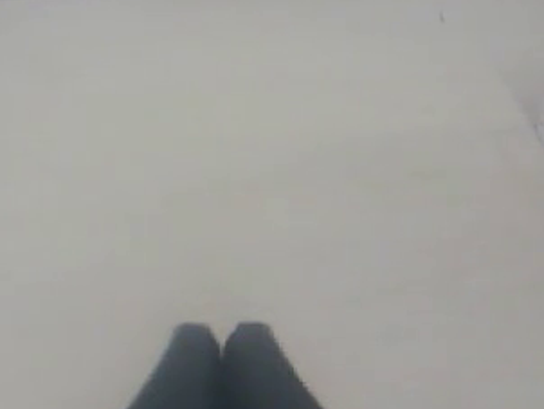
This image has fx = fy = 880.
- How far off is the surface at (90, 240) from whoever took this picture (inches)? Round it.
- approximately 17 in
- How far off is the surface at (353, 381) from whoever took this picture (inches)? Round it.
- approximately 14 in
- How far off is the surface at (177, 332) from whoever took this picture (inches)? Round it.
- approximately 15 in
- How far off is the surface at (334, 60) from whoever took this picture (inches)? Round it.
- approximately 23 in
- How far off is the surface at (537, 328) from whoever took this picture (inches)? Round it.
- approximately 15 in
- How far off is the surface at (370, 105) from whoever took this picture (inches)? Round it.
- approximately 21 in
